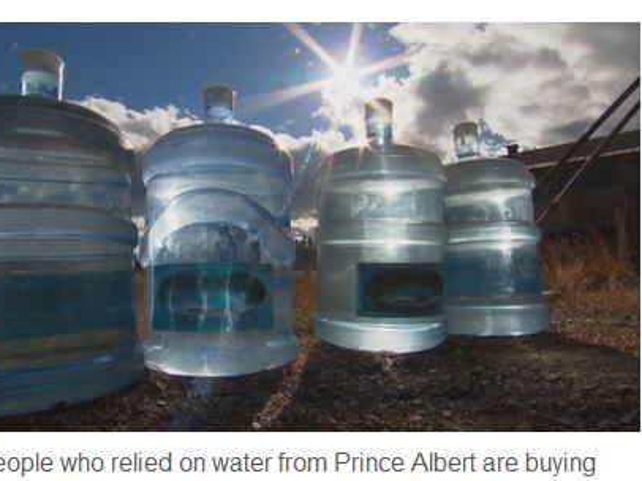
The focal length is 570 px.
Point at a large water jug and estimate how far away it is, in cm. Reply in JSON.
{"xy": [27, 257], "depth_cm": 70.8}
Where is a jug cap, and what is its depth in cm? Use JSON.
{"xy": [41, 73], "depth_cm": 79.2}
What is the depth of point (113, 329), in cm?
74.8
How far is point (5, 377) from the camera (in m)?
0.663
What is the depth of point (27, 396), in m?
0.664
